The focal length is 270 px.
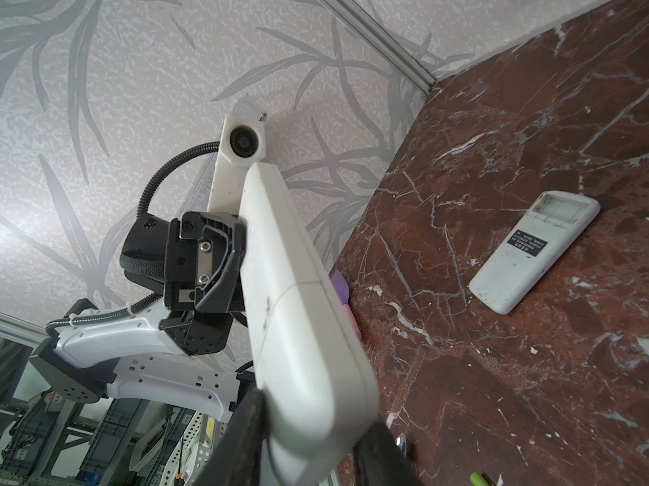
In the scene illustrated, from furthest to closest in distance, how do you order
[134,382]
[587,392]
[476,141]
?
[476,141] → [134,382] → [587,392]

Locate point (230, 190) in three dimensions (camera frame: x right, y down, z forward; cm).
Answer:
(-7.7, -4.0, 21.8)

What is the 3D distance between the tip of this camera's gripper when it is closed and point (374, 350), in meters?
0.390

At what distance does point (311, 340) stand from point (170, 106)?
731 millimetres

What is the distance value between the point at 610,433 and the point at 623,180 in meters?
0.213

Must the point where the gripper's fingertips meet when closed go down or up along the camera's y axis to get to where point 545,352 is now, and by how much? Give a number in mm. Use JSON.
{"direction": "down", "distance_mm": 43}

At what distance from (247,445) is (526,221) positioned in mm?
363

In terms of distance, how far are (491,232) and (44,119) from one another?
0.879 meters

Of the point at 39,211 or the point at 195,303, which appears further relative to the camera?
the point at 39,211

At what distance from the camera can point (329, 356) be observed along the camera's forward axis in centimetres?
6.7

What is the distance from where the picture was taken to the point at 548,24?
0.467 meters

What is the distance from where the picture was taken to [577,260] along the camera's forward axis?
284 mm

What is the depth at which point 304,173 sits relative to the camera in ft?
2.436

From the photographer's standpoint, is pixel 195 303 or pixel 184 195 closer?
pixel 195 303

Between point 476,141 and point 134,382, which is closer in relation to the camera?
point 134,382

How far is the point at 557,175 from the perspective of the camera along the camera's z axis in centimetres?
33.9

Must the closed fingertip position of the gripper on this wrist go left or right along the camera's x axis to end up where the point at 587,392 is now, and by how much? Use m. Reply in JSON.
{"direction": "right", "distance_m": 0.216}

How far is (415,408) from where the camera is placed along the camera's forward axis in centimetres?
35.0

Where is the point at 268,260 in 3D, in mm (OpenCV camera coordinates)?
(-20, 6, 95)

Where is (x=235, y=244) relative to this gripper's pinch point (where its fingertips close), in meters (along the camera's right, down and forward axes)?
(-0.035, -0.051, 0.038)

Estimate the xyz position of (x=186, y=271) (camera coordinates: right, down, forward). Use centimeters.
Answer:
(-10.0, 1.9, 18.9)

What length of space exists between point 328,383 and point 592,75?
19.33 inches

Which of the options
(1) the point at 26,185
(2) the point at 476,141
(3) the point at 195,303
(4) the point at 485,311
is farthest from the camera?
(1) the point at 26,185

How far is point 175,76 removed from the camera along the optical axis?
60.9cm

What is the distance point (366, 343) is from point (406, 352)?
9.3 centimetres

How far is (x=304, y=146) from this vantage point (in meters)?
0.726

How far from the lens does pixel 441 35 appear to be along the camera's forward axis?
2.039 ft
